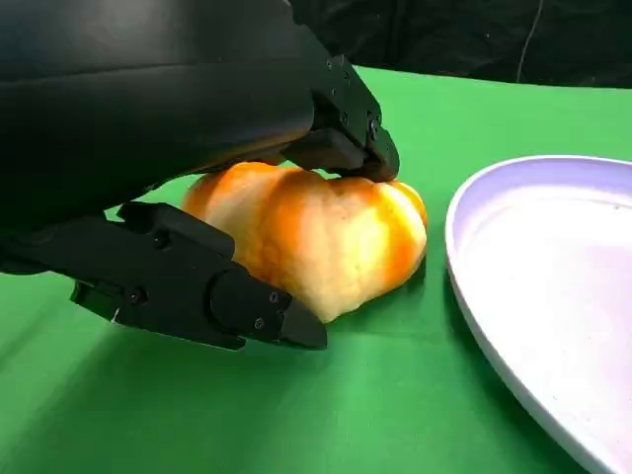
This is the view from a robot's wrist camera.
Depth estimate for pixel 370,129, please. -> Roughly 129 mm.
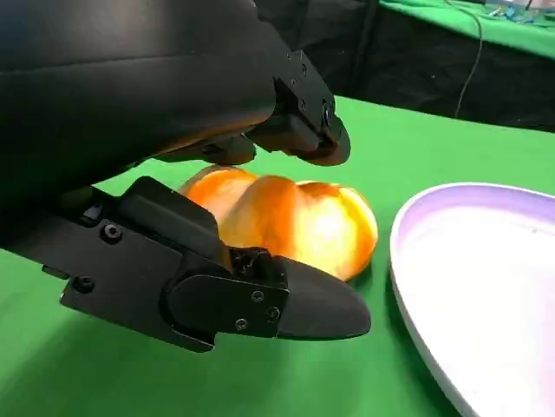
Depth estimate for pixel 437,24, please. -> Roughly 682 mm.
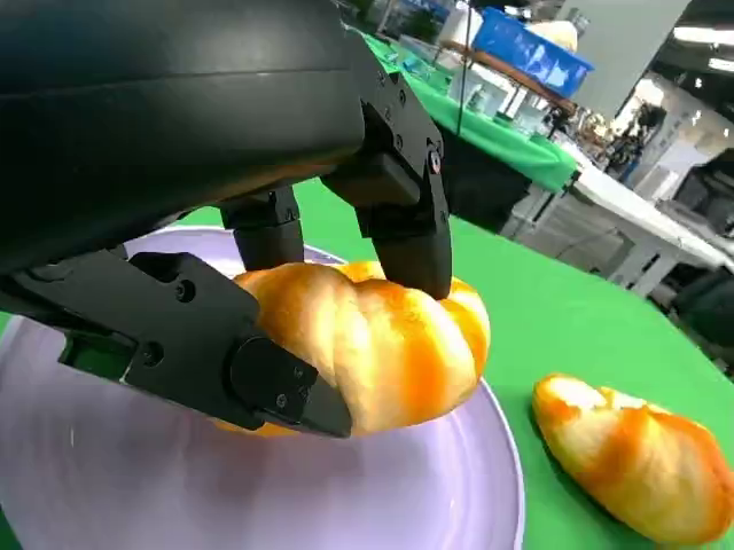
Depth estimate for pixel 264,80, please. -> Roughly 68 mm.
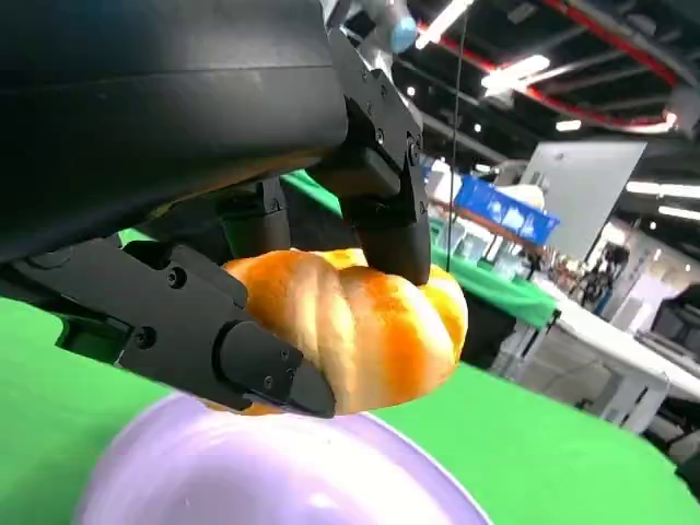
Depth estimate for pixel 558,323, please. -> Roughly 966 mm.
